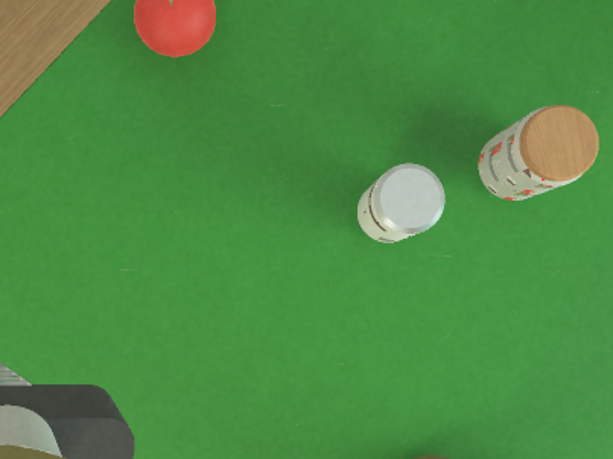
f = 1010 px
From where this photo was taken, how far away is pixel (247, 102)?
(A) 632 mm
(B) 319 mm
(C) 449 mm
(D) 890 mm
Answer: D
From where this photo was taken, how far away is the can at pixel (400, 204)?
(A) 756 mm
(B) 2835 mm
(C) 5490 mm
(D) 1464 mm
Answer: A
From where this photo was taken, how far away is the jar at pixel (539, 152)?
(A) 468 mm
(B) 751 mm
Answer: B
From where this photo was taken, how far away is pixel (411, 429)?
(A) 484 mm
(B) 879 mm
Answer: B
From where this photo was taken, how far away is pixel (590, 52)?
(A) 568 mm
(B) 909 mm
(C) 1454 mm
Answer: B
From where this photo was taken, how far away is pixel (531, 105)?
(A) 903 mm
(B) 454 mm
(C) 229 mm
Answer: A
